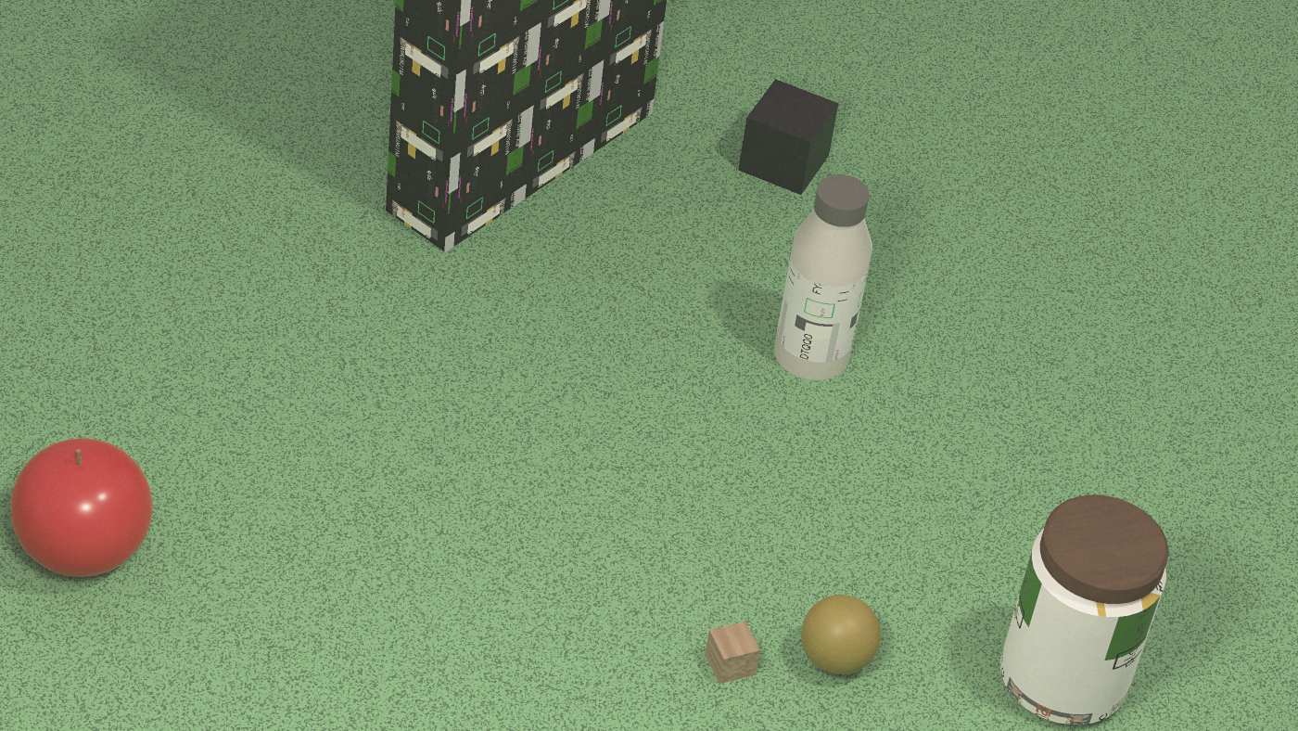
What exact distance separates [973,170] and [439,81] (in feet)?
1.253

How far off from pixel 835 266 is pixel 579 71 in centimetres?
22.6

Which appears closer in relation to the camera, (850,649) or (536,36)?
(850,649)

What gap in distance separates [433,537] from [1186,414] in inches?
18.19

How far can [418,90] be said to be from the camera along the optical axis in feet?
5.615

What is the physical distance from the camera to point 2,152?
5.912 feet

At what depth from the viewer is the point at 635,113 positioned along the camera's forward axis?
1.870m

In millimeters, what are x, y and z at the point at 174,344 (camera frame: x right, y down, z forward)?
(-276, -12, 1701)

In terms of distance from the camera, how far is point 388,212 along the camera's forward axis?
5.900 feet

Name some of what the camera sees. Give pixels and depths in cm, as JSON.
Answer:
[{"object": "cube", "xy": [731, 652], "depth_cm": 155.3}, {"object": "bottle", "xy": [825, 282], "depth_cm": 167.7}]

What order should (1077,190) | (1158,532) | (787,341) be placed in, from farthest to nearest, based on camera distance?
(1077,190), (787,341), (1158,532)

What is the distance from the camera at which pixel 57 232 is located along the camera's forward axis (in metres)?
1.758

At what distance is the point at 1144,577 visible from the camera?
1.492 meters

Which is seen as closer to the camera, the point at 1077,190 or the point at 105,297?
the point at 105,297

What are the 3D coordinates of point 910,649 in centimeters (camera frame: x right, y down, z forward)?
(14.3, 15.5, 159.4)

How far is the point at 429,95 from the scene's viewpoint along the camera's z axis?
5.598 ft

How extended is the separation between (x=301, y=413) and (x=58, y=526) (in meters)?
0.192

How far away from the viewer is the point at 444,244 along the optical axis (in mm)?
1773
